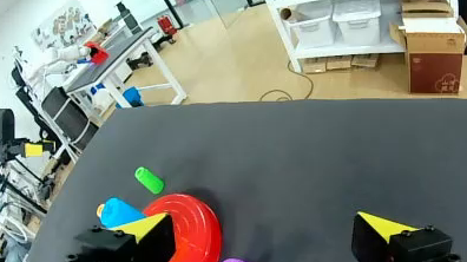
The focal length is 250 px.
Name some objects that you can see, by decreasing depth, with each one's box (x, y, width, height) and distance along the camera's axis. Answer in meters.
cardboard box: [327, 55, 24, 16], 1.622 m
white plastic bin: [288, 1, 47, 47], 1.508 m
white metal shelf: [295, 21, 109, 38], 1.387 m

